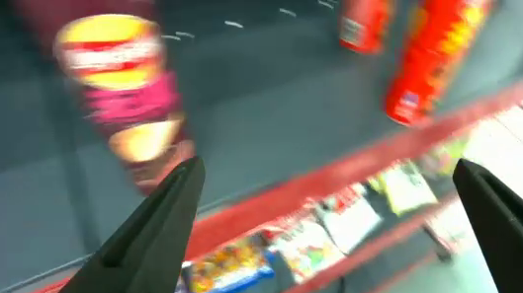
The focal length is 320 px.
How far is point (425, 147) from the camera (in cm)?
43.3
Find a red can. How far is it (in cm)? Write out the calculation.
Pixel: (365, 19)
Endpoints: (341, 27), (387, 27)
Apparent size = 387 - 341 = 46 px
Physical size ≈ 6.8 cm
Depth = focal length · physical size / apparent size = 320 · 6.8 / 46 = 47.3 cm
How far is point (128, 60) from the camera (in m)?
0.203
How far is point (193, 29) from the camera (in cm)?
48.1
